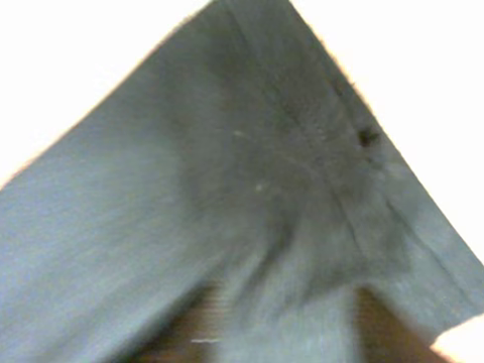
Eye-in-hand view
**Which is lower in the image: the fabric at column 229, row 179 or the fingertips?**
The fingertips.

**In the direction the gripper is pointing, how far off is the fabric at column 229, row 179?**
Approx. 6.2 centimetres.

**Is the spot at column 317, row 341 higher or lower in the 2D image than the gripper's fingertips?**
Lower.

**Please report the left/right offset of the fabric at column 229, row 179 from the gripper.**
Left: 2.5 centimetres.

